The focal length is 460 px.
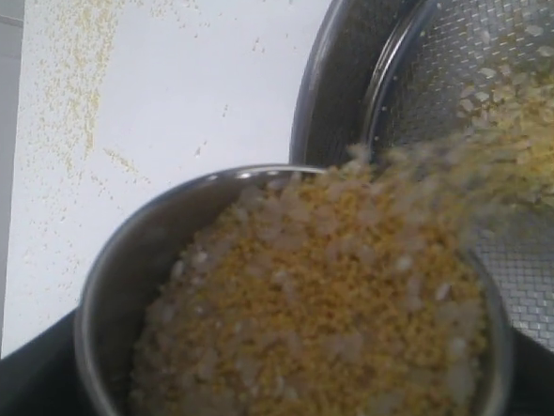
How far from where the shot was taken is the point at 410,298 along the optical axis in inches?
3.36

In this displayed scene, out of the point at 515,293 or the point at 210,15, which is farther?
the point at 210,15

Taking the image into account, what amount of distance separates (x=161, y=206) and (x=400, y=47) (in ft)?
0.39

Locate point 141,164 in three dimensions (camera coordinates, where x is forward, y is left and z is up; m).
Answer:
(0.323, 0.095, 0.030)

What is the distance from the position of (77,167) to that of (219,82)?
0.613 ft

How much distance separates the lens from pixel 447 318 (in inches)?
3.24

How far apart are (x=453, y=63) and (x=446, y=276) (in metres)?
0.10

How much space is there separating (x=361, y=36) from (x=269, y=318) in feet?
0.37

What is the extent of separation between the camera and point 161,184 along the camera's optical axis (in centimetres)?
30.8

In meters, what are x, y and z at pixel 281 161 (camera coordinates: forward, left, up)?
(0.241, -0.002, 0.024)

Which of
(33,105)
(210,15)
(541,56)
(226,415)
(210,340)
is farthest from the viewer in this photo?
(33,105)

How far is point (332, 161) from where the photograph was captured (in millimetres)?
182

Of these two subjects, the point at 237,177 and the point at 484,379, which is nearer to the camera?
the point at 484,379

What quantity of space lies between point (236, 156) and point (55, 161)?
236mm

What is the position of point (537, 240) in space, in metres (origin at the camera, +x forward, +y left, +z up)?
(0.150, -0.082, -0.010)

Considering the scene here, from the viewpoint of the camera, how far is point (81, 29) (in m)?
0.37

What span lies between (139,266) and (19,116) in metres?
0.45

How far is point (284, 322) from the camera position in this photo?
86 millimetres

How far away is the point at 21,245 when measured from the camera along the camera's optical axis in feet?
1.57

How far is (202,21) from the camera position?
0.890 ft

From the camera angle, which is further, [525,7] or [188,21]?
[188,21]

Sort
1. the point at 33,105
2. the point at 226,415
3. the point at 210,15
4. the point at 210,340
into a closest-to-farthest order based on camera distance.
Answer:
the point at 226,415 < the point at 210,340 < the point at 210,15 < the point at 33,105

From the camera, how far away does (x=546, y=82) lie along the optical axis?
0.14 metres
